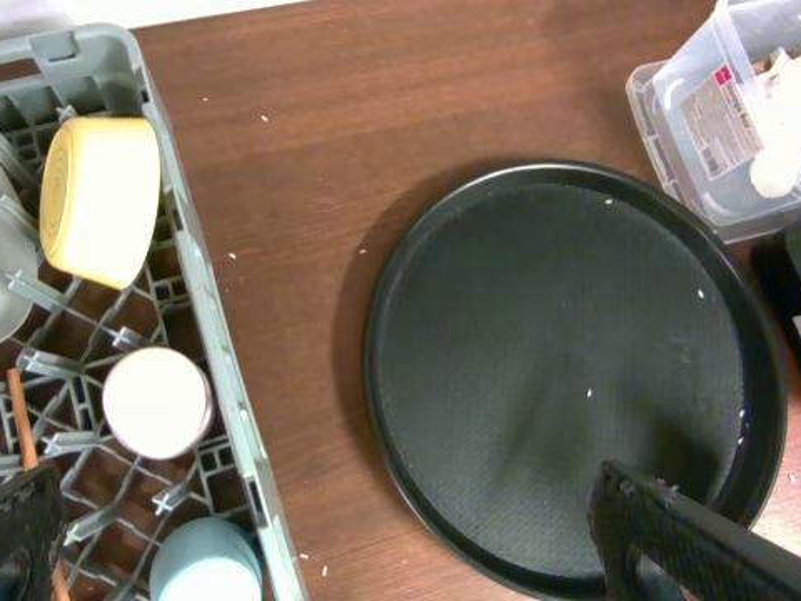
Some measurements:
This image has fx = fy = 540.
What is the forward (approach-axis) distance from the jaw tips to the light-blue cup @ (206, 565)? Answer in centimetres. Estimated 13.6cm.
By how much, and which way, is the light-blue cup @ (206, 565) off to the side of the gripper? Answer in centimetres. Close to 7.0cm to the left.
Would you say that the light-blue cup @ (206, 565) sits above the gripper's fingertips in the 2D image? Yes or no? No.
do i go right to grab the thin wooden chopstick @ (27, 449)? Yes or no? No.
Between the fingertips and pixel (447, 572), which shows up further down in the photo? Pixel (447, 572) is further down in the photo.
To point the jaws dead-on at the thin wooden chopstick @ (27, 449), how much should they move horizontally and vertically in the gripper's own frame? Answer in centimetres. It's 21.6cm to the left and 19.0cm down.
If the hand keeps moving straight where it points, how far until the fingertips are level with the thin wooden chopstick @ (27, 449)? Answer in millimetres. Estimated 225mm.
